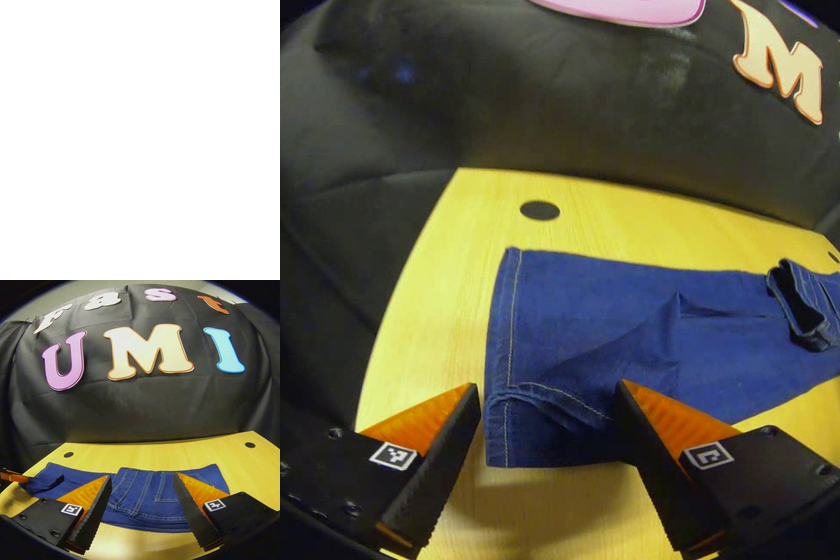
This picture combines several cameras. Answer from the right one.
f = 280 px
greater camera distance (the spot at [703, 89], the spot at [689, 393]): spot at [703, 89]
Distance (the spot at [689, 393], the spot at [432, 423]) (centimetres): 14
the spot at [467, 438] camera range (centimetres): 10
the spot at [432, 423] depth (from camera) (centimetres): 9
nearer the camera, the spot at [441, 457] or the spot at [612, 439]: spot at [441, 457]
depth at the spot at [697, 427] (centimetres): 9
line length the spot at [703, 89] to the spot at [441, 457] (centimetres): 37
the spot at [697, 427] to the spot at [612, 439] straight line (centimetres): 6
